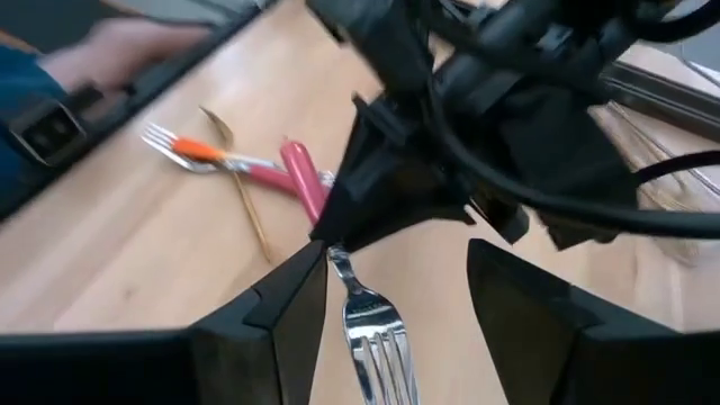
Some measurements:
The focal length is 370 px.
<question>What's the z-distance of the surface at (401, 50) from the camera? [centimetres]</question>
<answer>about 11.3 centimetres</answer>
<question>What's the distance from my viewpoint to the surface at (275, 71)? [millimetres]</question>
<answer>about 437 millimetres</answer>
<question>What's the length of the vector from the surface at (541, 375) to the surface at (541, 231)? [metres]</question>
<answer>about 0.331 metres</answer>
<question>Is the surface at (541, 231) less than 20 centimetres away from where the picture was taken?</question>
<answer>no</answer>
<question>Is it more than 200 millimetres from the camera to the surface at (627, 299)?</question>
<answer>yes</answer>
